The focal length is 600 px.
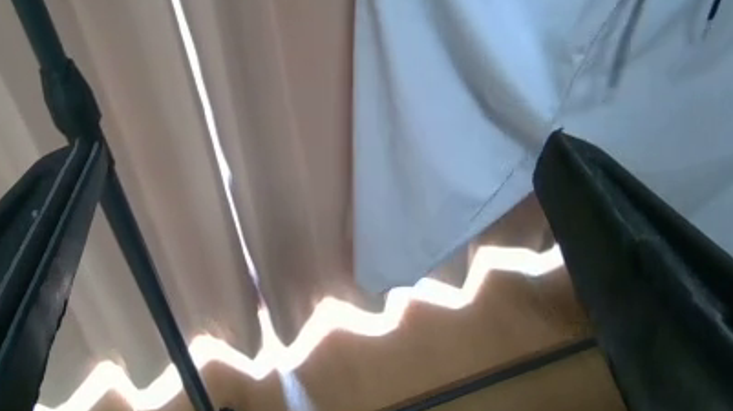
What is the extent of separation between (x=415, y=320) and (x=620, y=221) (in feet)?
3.518

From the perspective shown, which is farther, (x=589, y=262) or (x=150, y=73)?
(x=150, y=73)

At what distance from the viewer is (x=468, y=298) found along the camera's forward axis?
4.101ft

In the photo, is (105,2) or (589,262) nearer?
(589,262)

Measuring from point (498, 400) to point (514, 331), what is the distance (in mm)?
147

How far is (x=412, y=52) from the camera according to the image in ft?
2.428

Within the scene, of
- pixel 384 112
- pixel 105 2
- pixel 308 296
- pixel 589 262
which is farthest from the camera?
pixel 308 296

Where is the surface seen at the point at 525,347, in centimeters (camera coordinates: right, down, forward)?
(29.0, 26.6, 117.3)

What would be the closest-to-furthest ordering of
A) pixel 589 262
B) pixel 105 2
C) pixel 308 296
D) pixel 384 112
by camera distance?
1. pixel 589 262
2. pixel 105 2
3. pixel 384 112
4. pixel 308 296

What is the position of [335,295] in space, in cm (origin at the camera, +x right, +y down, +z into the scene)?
(-6.5, 17.1, 114.9)

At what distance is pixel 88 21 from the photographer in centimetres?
59.7

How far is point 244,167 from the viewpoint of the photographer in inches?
31.50

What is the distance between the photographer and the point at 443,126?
81.4cm

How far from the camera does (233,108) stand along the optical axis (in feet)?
2.401

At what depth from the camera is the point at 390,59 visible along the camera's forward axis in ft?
2.410

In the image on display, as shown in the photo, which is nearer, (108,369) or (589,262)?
(589,262)

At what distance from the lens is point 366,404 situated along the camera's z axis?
1093mm

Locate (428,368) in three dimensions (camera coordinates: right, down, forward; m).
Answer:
(0.109, 0.303, 1.147)

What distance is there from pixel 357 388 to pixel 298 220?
1.256 ft

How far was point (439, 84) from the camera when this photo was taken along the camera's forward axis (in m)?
0.782

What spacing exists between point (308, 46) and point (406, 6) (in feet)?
0.419

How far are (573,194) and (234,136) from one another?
622 mm

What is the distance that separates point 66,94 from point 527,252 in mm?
974
